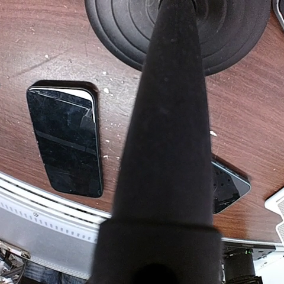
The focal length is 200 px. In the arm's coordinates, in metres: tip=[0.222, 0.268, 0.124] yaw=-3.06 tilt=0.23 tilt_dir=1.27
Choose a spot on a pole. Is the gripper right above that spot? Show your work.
Pole: at (164, 148)
Going straight down, the gripper lands at: (162, 128)
Gap right in the image ~ 0.003 m
Gap up in the image ~ 0.075 m, after correcting for the viewing angle (in raw pixels, the point is below the landing spot)
Image right, in the arm's axes = (cos(yaw), sin(yaw)) = (cos(-3.06), sin(-3.06)) = (-0.997, -0.082)
Image up, in the arm's axes = (-sin(yaw), cos(yaw)) = (0.082, -0.997)
Move = gap right * image right + gap up * image up = 0.003 * (-0.997, -0.082) + 0.075 * (0.082, -0.997) = (0.003, -0.075) m
New position = tip + move = (0.222, 0.268) + (0.003, -0.075) = (0.225, 0.193) m
Length of the move = sqrt(0.003**2 + (-0.075)**2) = 0.075 m
Lined up (within 0.02 m)? 0.075 >= 0.02, so no
